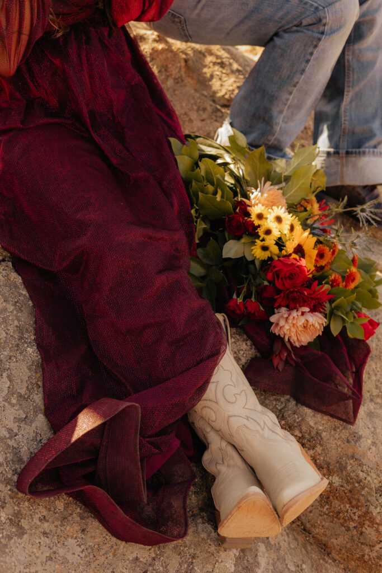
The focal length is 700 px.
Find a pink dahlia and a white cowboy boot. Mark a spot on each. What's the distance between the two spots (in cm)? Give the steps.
Pink dahlia: at (297, 325), depth: about 114.1 cm
White cowboy boot: at (260, 437), depth: about 105.4 cm
Difference across the image: about 17.9 cm
Depth difference = 114.1 - 105.4 = 8.7 cm
Straight-line distance = sqrt(difference across the image^2 + depth difference^2) = sqrt(17.9^2 + 8.7^2) = 19.9 cm
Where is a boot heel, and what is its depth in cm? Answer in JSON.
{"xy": [303, 497], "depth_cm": 98.2}
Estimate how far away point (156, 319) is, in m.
1.01
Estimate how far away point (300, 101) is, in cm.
139.8
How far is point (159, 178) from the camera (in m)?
1.15
